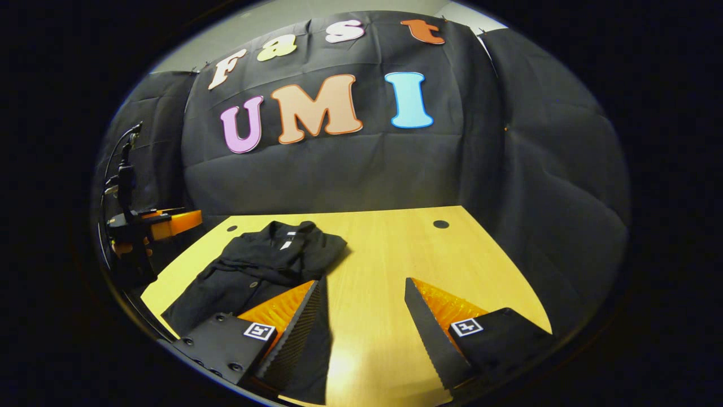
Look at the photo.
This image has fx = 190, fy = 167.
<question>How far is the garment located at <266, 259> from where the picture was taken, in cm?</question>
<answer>About 47 cm.</answer>
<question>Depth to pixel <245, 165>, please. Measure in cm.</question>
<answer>About 76 cm.</answer>
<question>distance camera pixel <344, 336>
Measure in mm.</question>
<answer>About 272 mm.</answer>
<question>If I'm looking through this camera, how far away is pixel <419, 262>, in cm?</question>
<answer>About 45 cm.</answer>
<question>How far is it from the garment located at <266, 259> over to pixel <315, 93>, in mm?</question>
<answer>About 723 mm.</answer>
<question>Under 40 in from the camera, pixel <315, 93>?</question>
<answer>Yep.</answer>
